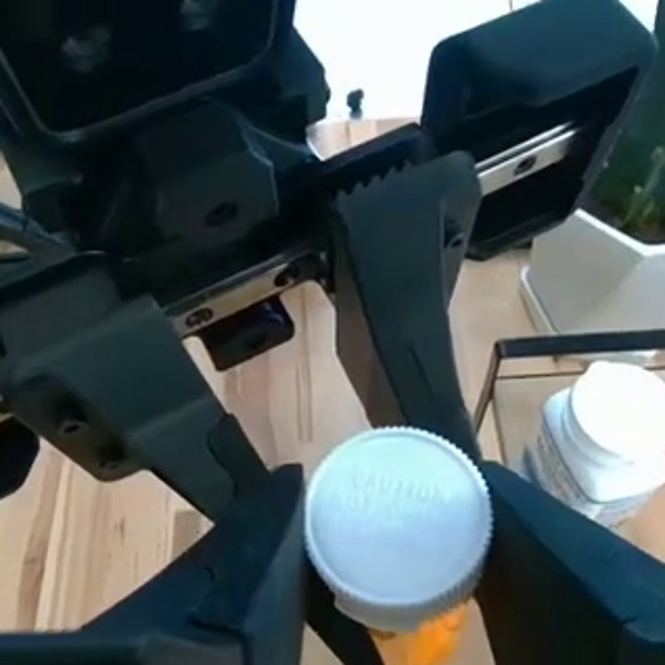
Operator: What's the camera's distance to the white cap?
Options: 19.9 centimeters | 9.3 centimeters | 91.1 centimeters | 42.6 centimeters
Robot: 9.3 centimeters
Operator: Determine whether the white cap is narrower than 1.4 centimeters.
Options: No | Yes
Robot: No
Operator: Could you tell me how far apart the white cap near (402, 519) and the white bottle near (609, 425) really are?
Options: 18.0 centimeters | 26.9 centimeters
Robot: 18.0 centimeters
